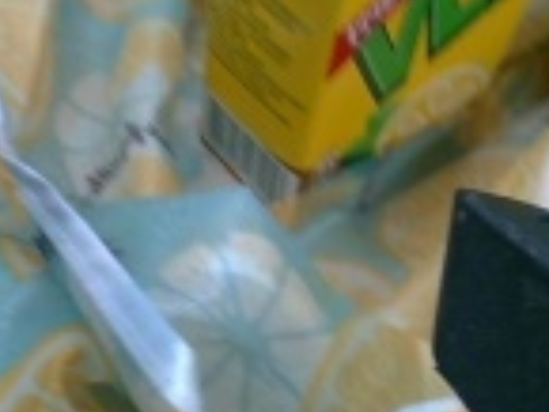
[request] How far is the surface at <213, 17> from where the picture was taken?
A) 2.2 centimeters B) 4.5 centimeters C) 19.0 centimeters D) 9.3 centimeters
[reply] C
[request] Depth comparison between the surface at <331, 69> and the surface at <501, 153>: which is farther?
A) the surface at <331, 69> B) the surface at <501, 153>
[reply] B
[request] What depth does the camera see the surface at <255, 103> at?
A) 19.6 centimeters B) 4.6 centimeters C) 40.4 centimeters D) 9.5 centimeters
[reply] A
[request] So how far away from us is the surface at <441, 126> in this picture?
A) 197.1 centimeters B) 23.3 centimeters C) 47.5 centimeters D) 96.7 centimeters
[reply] B
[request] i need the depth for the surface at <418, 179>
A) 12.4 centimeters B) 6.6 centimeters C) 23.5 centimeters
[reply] C
